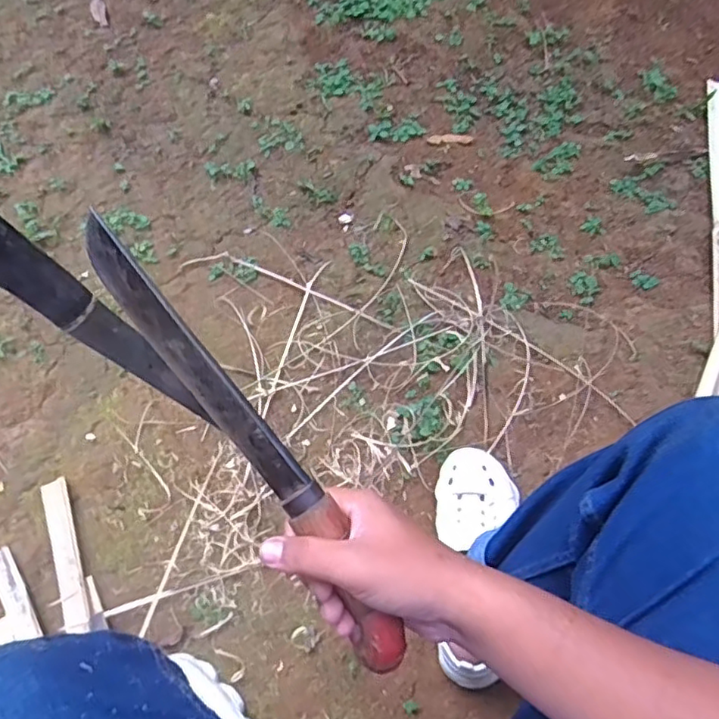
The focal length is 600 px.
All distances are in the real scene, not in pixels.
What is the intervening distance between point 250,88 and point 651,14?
889mm

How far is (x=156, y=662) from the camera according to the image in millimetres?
430

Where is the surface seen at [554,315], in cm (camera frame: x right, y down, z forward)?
(30.3, -6.8, 93.6)

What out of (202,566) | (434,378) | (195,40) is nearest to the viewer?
(202,566)

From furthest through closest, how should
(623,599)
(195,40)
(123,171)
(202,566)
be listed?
(195,40) > (123,171) > (202,566) > (623,599)

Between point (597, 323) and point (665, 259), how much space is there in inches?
7.49

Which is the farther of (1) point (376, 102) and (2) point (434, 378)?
(1) point (376, 102)

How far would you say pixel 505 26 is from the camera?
50.21 inches

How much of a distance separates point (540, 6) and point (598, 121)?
0.38 m

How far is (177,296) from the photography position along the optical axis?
1033mm

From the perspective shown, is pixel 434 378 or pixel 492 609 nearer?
pixel 492 609

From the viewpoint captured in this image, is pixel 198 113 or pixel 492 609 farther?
pixel 198 113

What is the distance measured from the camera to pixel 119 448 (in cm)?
91.4

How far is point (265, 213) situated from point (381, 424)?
0.46m

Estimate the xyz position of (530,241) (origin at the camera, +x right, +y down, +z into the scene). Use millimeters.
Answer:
(288, -199, 1016)

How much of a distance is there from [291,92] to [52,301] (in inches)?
36.91

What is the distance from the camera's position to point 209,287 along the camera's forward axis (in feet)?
3.38

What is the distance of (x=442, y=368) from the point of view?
2.996ft

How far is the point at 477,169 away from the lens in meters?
1.11

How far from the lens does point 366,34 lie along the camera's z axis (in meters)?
1.29

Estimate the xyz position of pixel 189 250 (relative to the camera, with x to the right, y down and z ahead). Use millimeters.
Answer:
(-304, -196, 1078)

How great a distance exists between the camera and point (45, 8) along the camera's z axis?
54.54 inches

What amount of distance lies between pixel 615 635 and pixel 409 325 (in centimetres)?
64.2
